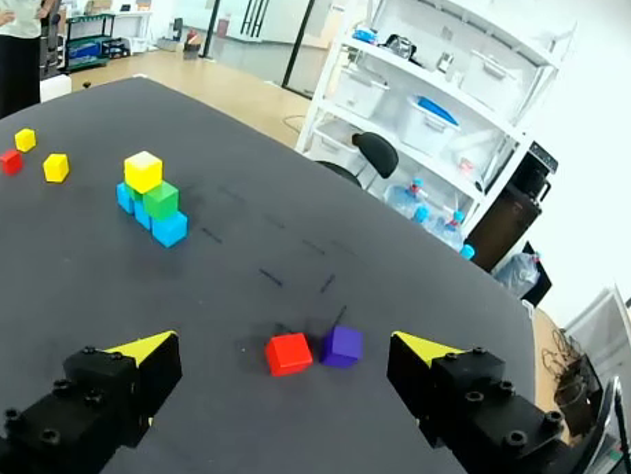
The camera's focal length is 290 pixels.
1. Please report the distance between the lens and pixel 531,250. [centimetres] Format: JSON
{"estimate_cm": 163.9}
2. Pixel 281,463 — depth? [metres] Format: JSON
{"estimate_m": 0.186}
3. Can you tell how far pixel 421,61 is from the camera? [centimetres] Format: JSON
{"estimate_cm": 147.2}
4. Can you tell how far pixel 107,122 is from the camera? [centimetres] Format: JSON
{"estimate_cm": 43.2}
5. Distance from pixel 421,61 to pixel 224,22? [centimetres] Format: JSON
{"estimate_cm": 316.3}
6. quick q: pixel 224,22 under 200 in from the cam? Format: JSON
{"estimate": true}
